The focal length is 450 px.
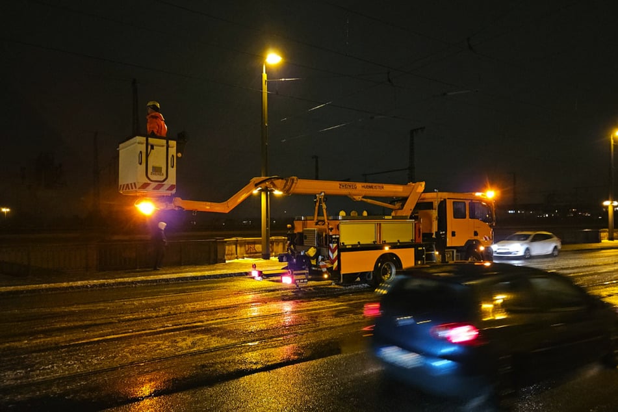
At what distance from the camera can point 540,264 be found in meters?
18.8

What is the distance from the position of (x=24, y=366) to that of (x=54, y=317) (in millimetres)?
3507

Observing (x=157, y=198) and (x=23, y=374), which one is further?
(x=157, y=198)

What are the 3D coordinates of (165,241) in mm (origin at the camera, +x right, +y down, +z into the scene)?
(-5301, 1307, 16469)

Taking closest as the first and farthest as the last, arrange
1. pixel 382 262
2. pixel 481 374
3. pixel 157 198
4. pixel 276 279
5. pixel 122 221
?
1. pixel 481 374
2. pixel 157 198
3. pixel 382 262
4. pixel 276 279
5. pixel 122 221

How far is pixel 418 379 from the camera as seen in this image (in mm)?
4742

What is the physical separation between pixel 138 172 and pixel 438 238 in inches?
363

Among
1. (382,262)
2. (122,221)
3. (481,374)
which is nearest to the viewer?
(481,374)

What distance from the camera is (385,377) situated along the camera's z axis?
520cm

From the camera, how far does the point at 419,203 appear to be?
583 inches

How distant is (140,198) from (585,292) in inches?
348

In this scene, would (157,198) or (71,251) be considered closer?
(157,198)

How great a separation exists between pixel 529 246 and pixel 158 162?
19580mm

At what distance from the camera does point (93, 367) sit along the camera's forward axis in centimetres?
573

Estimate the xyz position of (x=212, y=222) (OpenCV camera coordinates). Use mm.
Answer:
(-15681, 2702, 72750)

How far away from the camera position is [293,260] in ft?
41.0

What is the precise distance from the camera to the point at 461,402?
4.42 metres

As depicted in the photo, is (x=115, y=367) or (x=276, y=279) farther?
(x=276, y=279)

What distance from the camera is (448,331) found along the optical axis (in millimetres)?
4477

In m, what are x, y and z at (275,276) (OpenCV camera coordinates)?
(-1.15, 2.40, 15.21)

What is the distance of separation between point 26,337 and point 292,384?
495cm

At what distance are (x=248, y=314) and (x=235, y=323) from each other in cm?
91

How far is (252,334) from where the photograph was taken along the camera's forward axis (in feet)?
24.2
